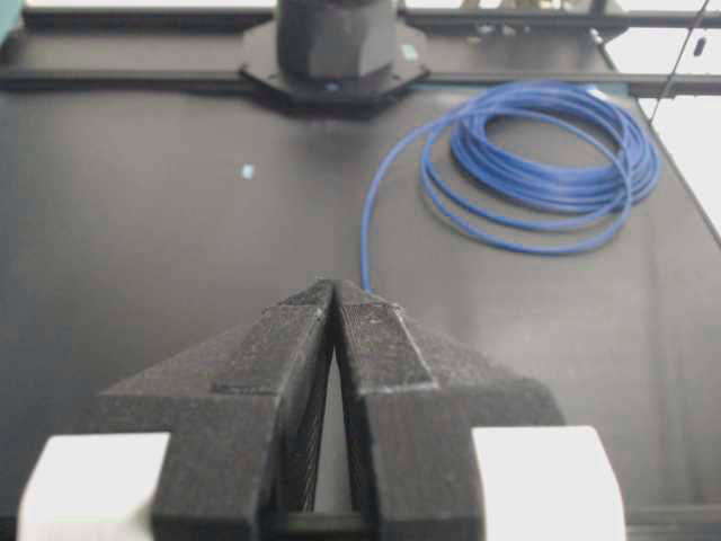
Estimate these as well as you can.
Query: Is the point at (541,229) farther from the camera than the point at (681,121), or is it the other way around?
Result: The point at (681,121)
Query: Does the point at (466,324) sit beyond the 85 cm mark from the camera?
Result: No
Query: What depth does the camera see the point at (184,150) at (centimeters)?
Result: 59.7 cm
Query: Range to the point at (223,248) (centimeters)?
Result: 49.1 cm
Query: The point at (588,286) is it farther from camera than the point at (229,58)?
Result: No
